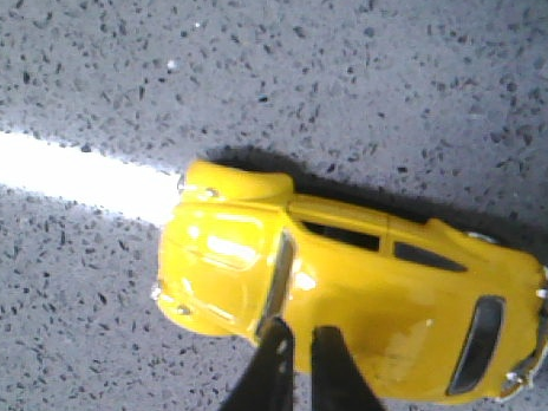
Tell me if the point at (416, 80) is beyond 8.5 centimeters from the camera.

yes

Estimate how far from the lens the point at (426, 160) is. No need to be exact.

16 centimeters

How far is the point at (426, 160) away from the point at (20, 245)? No need to be exact.

13 centimeters

Is the point at (43, 386) farther from the camera than the point at (222, 226), or is it the other way around?

the point at (43, 386)

How far is the point at (408, 137) to the point at (43, 386)? No need to be exact.

14 centimeters

How long would a straight line from the point at (416, 80) to the point at (222, 226) be? No need to be exact.

7 centimeters

